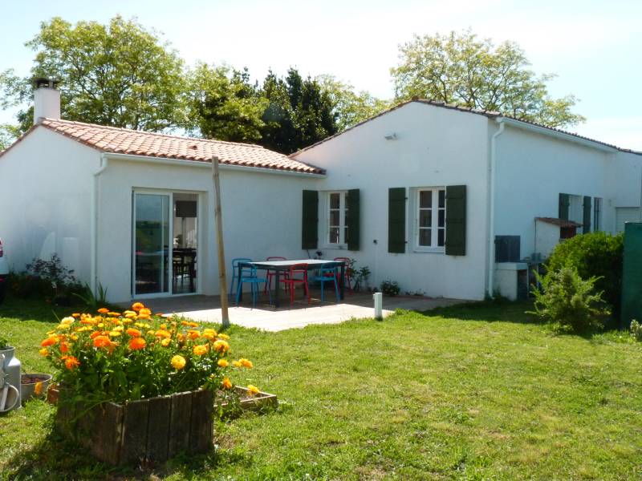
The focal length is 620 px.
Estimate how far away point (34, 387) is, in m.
5.19
